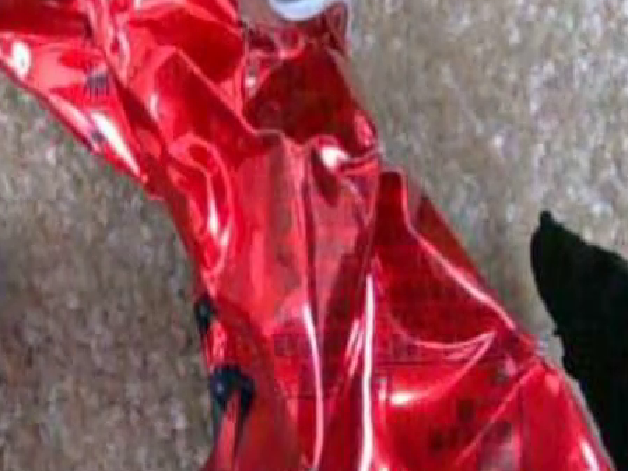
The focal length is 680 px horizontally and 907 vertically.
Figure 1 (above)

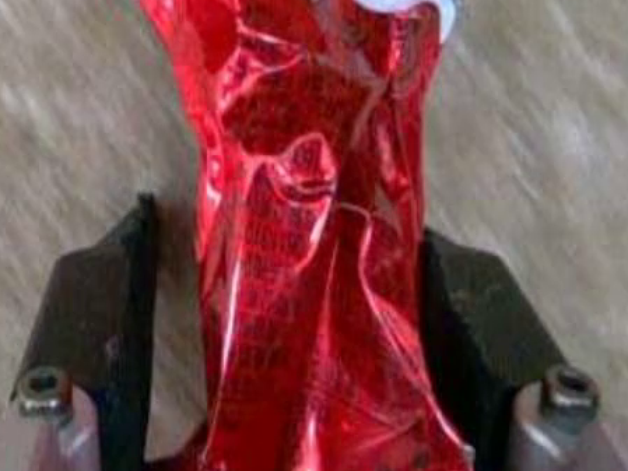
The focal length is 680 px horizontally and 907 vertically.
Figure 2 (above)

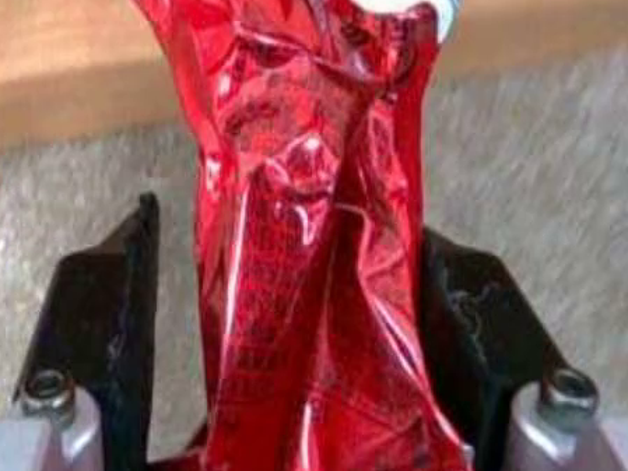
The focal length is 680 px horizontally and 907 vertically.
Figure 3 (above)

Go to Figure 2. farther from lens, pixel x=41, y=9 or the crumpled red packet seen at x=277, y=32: pixel x=41, y=9
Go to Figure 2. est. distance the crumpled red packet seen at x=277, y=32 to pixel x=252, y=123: 0.010 m
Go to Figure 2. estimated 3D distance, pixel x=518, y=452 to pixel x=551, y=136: 0.077 m
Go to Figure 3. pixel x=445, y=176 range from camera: 0.379 m
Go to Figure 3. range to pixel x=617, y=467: 0.076 m
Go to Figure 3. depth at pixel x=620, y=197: 0.399 m
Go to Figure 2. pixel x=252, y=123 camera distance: 0.092 m
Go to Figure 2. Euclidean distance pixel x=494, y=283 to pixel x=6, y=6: 0.097 m
